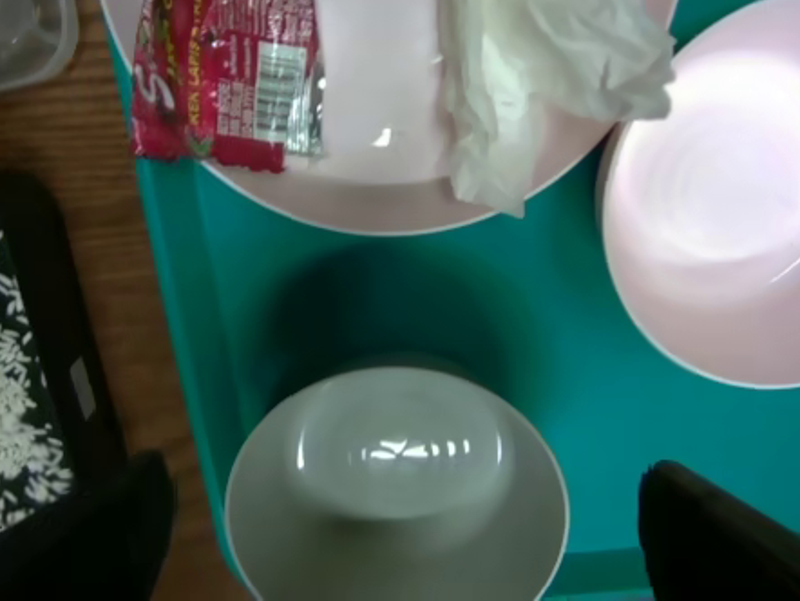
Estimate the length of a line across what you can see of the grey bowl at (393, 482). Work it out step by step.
Physical span ≈ 11.5 cm
Opposite edges: (228, 484), (563, 484)
Span in pixels = 563 - 228 = 335 px
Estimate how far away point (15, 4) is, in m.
0.200
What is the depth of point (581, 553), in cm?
26.2
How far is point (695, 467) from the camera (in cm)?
25.0
